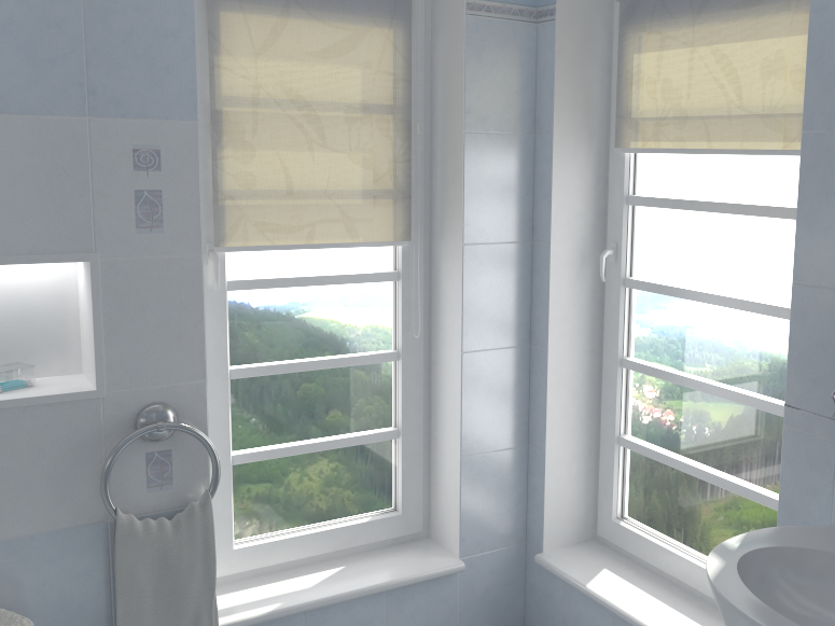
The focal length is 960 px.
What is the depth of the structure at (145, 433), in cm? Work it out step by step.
Edges: (102, 470), (220, 470)
Physical span ≈ 30.0 cm
Apparent span = 220 - 102 = 118 px
Distance from the camera = focal length * physical span / apparent span = 960 * 30.0 / 118 = 244.1 cm
